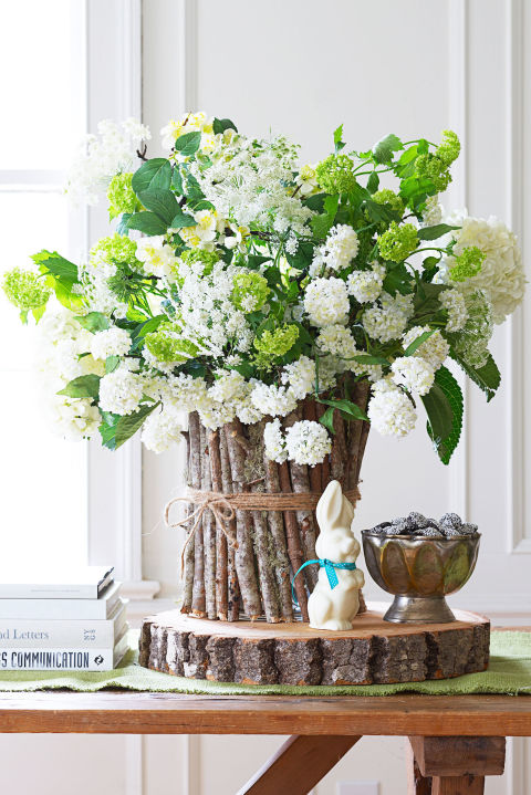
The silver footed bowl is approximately 0.11m in width.
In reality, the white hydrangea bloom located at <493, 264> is 0.11m wide.
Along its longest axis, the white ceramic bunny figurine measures 0.16m.
